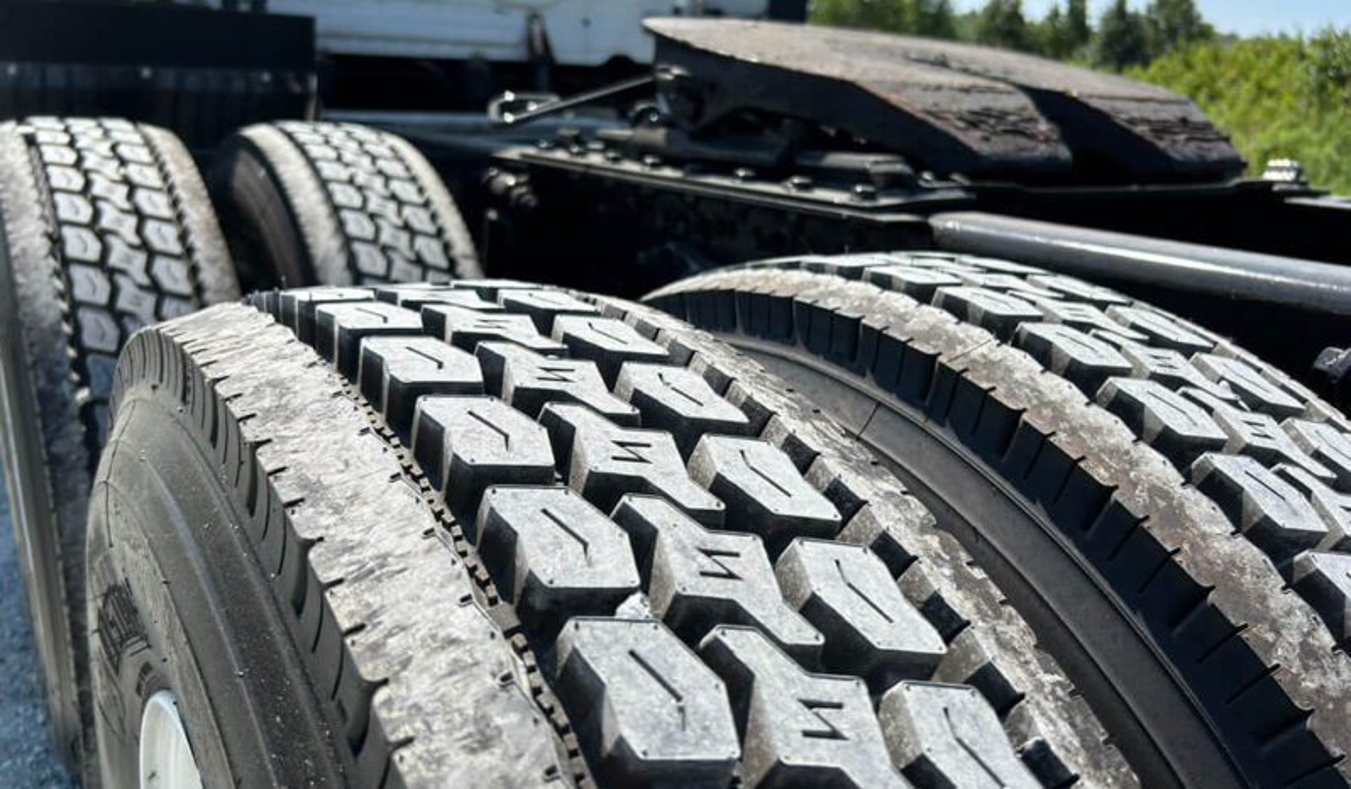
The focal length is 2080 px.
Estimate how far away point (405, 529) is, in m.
1.536
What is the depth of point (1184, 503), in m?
1.660
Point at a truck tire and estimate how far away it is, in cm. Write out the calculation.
Pixel: (336, 209)
Edges: (207, 178), (471, 239)
Span in pixels = √((471 - 207)² + (239 - 178)²) = 271 px
True span ≈ 34.7 cm
Depth = focal length × true span / span in pixels = 2080 × 34.7 / 271 = 266.3 cm
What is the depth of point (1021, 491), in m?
1.751
